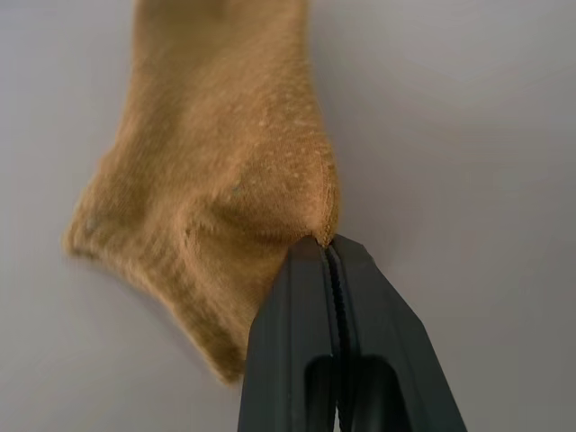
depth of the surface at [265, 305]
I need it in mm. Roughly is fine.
The camera is 69 millimeters from the surface at [265, 305].
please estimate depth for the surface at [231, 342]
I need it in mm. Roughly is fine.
I'd estimate 93 millimeters.
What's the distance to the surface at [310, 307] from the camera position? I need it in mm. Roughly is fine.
65 millimeters or so.
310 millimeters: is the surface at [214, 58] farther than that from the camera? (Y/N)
N
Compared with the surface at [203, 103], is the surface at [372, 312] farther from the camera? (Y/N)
N
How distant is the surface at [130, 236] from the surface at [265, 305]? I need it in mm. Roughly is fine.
Close to 55 millimeters.
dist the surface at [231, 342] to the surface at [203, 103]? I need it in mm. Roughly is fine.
Roughly 80 millimeters.
